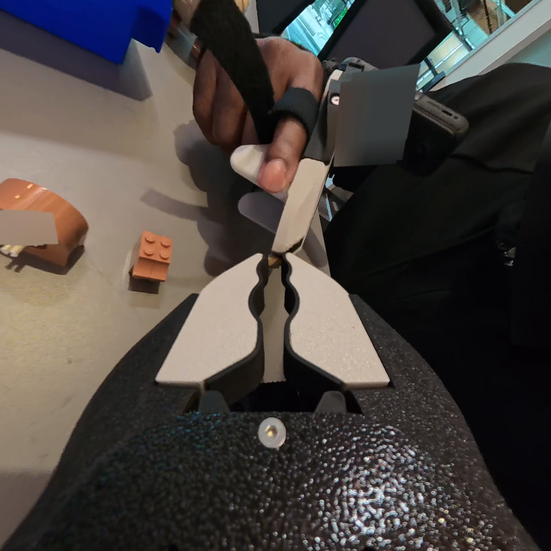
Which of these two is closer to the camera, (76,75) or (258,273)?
(258,273)

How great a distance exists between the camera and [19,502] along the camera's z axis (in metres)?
0.083

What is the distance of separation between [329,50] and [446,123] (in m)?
0.791

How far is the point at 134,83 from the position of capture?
0.618 feet

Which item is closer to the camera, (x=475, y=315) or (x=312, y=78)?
(x=312, y=78)

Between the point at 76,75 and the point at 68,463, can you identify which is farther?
the point at 76,75

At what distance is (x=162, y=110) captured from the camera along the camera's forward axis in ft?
0.652

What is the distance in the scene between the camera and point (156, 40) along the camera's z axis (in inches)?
6.74

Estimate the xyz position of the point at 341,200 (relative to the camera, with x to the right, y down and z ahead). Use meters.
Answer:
(0.614, -0.700, 2.164)

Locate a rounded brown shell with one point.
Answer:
(59, 214)

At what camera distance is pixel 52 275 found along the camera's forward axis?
0.365ft

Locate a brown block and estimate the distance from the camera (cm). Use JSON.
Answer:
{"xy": [152, 259], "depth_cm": 12.3}

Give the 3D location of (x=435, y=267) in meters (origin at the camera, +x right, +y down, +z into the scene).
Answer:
(0.156, -0.008, 0.225)

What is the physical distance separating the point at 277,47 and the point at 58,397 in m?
0.219

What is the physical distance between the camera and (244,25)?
0.098 meters

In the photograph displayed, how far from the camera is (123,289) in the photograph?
12.9 cm

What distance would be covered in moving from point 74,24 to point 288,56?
0.469 ft

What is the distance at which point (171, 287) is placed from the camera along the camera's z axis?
5.81 inches

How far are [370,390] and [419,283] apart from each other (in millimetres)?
207

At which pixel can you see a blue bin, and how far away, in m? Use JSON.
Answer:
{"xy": [74, 27], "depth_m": 0.153}

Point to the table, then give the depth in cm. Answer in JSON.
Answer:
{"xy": [74, 343], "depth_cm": 10.8}
